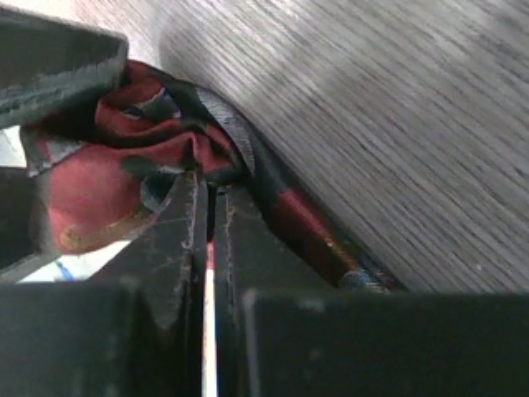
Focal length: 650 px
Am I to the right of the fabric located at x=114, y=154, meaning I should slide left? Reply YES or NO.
YES
